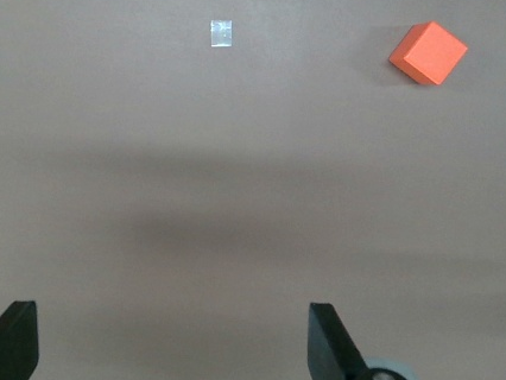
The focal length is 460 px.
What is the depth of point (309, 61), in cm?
53.3
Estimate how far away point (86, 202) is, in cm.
57.0
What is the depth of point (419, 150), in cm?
54.4
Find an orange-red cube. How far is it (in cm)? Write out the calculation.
Pixel: (428, 54)
Opposite edges: (411, 76), (446, 30)
Size in pixels = √((446 − 411)² + (76 − 30)²) = 58 px
Actual size ≈ 5.8 cm
Depth = focal length × actual size / size in pixels = 460 × 5.8 / 58 = 46.0 cm
